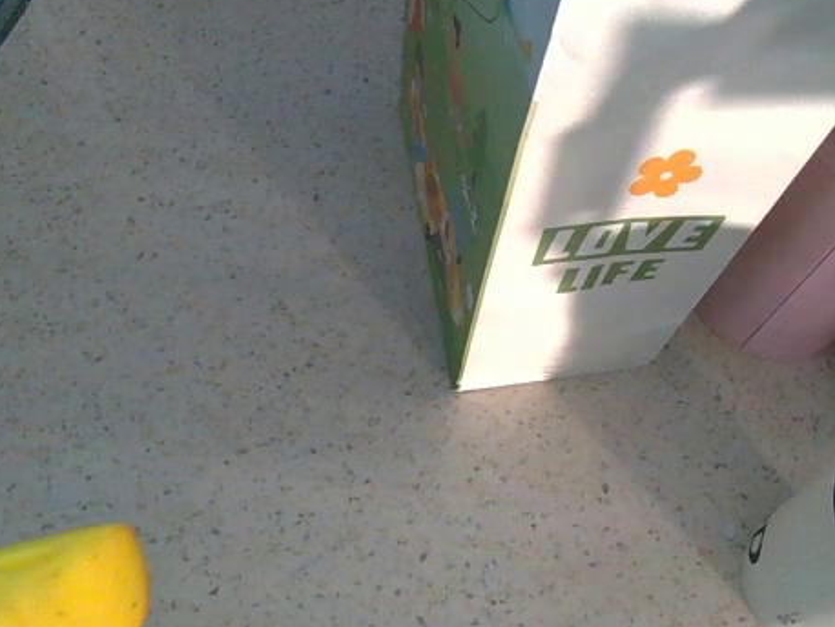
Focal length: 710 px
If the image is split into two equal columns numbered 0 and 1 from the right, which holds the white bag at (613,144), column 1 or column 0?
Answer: column 0
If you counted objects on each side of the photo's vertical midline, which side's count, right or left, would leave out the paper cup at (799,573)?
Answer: left
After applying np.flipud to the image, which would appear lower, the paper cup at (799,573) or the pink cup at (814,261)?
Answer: the pink cup
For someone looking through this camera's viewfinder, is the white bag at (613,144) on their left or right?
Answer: right
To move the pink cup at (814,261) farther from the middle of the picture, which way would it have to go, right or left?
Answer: right
